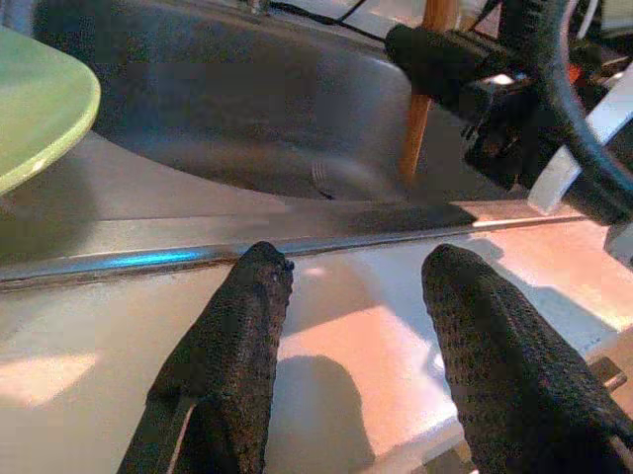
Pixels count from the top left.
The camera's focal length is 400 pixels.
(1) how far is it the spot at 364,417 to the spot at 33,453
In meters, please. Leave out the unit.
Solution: 0.072
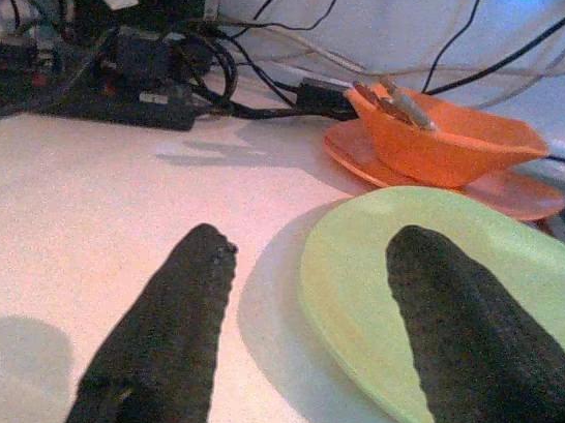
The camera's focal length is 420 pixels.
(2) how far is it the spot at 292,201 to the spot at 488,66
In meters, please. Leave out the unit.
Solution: 0.370
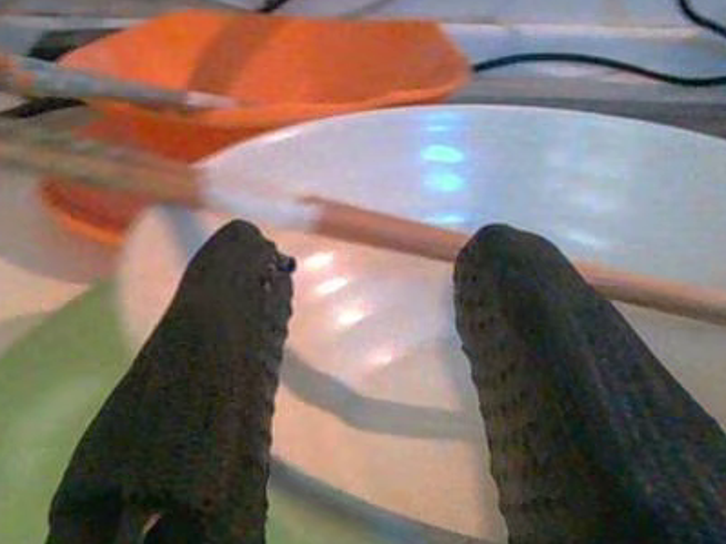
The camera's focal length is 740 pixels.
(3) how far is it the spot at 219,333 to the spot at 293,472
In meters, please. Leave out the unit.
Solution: 0.029
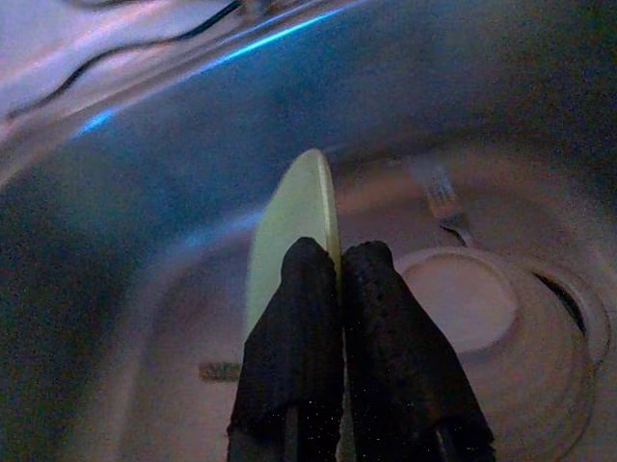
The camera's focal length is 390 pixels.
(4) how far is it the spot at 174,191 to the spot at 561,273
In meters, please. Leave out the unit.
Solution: 0.330
